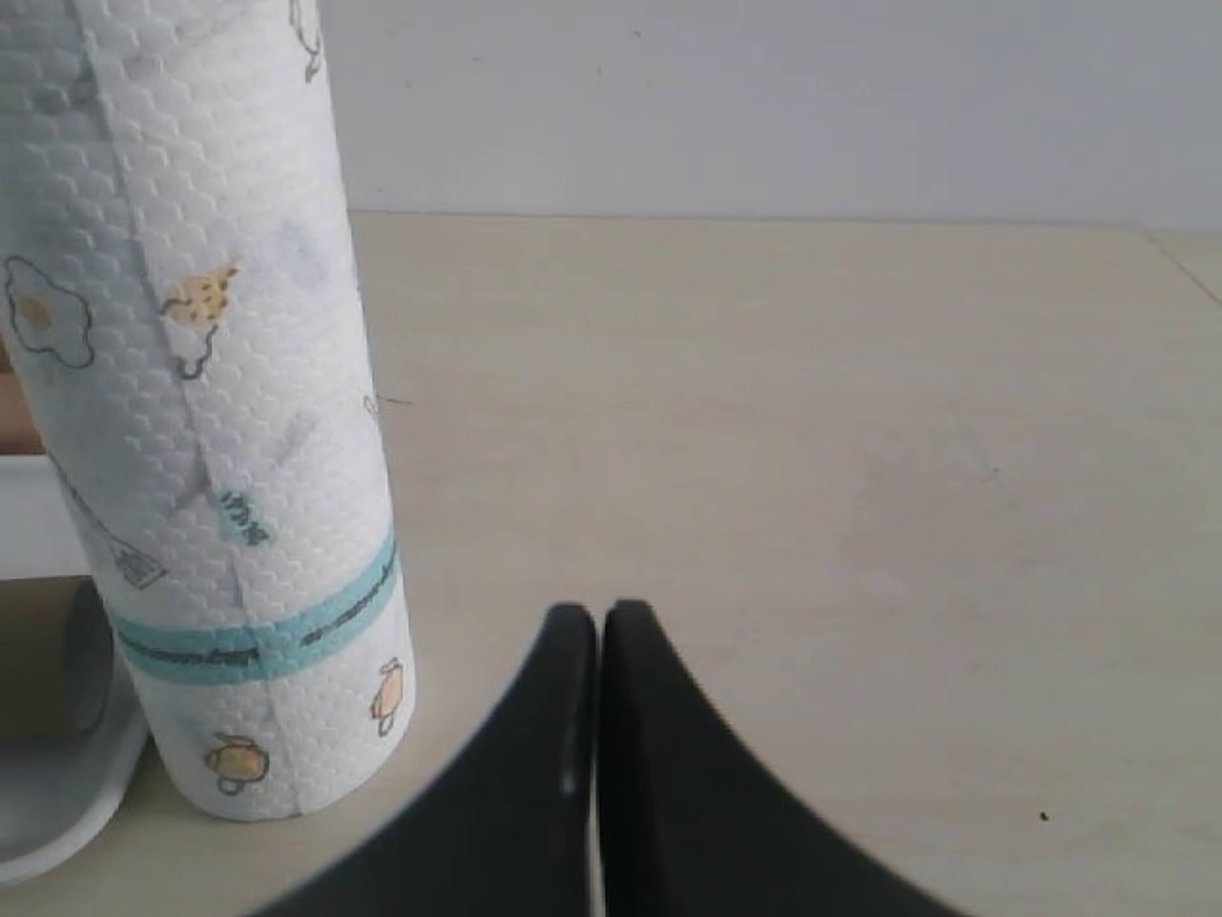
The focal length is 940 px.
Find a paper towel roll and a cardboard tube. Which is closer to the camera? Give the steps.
Paper towel roll: pixel (184, 325), depth ≈ 20.1 cm
Cardboard tube: pixel (58, 644), depth ≈ 29.0 cm
Depths: 20.1 < 29.0
Closer: paper towel roll
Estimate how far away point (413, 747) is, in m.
0.31
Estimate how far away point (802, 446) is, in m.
0.45
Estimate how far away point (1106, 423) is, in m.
0.47
